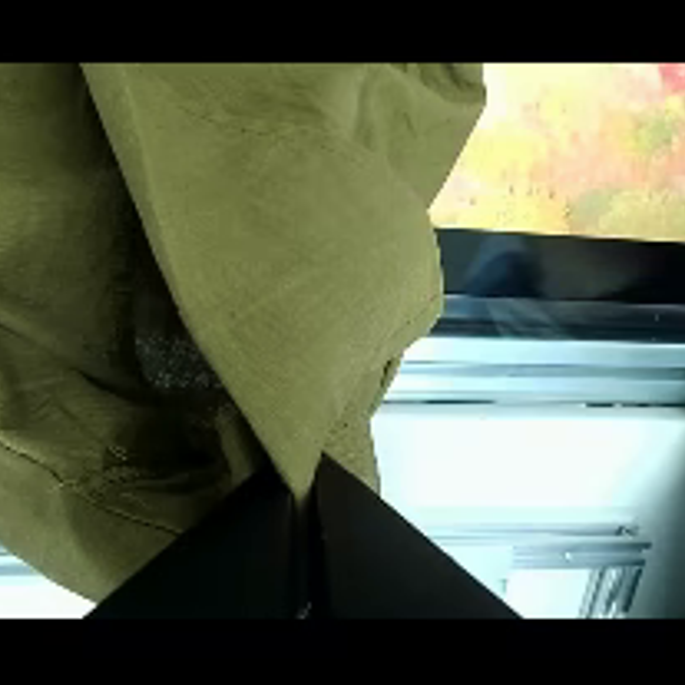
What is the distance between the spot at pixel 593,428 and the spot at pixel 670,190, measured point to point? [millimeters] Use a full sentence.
The distance separating the spot at pixel 593,428 and the spot at pixel 670,190 is roughly 174 millimeters.

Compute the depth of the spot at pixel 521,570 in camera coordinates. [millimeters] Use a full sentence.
The spot at pixel 521,570 is at a depth of 563 millimeters.

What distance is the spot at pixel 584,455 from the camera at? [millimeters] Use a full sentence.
Seen from the camera, the spot at pixel 584,455 lies at a depth of 541 millimeters.

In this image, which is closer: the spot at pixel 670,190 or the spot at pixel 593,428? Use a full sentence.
Between the spot at pixel 593,428 and the spot at pixel 670,190, the nearer to the camera turns out to be the spot at pixel 670,190.

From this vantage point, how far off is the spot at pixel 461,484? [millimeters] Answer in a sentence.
The distance from the camera to the spot at pixel 461,484 comes out to 527 millimeters.

